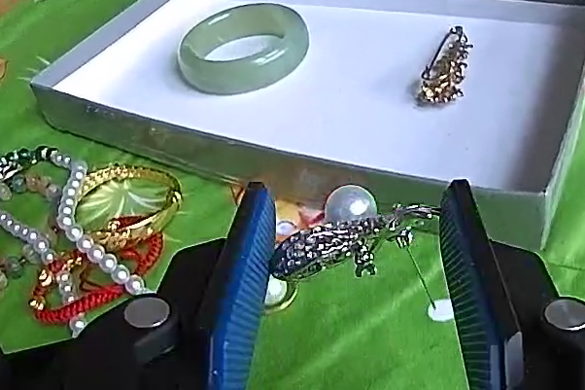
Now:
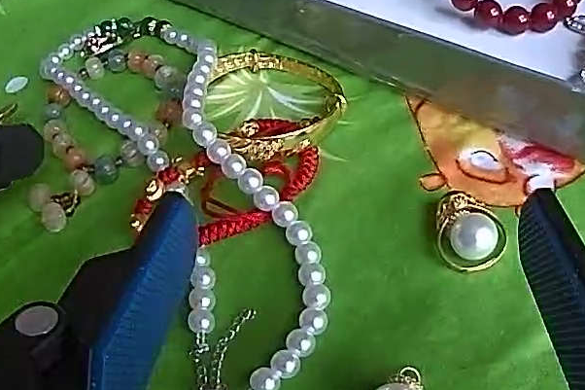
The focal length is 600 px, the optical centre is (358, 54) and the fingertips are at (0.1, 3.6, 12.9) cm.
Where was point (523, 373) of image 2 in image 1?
[308, 385]
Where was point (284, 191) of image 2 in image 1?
[136, 268]
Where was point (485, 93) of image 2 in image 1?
[290, 178]
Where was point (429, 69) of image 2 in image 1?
[246, 165]
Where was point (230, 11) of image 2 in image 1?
[102, 134]
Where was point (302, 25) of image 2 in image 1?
[153, 141]
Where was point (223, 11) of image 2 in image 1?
[98, 135]
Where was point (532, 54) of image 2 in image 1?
[335, 138]
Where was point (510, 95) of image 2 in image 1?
[308, 177]
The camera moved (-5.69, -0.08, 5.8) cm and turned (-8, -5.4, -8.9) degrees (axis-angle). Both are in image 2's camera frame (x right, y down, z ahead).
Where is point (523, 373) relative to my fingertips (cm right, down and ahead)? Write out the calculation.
In image 1: (308, 385)
Lens distortion: too large to triangulate
Depth by eye ≈ 13.5 cm
Right of the camera ≈ 4.2 cm
Down from the camera ≈ 8.2 cm
Offset = (right, down, depth) - fingertips = (4.2, 8.2, 13.5) - (0.1, 3.6, 12.9) = (4.1, 4.6, 0.6) cm
Between the fingers? no
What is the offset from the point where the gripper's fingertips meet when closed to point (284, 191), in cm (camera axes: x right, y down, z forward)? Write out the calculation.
In image 1: (136, 268)
Lens distortion: too large to triangulate
Depth by eye ≈ 18.8 cm
Right of the camera = (x - centre x) * depth / focal length = (284 - 358) * 18.8 / 600 = -2.3 cm
Down from the camera = (y - centre y) * depth / focal length = (191 - 54) * 18.8 / 600 = 4.3 cm
Offset = (right, down, depth) - fingertips = (-2.3, 4.3, 18.8) - (0.1, 3.6, 12.9) = (-2.4, 0.7, 5.9) cm
Between the fingers? no
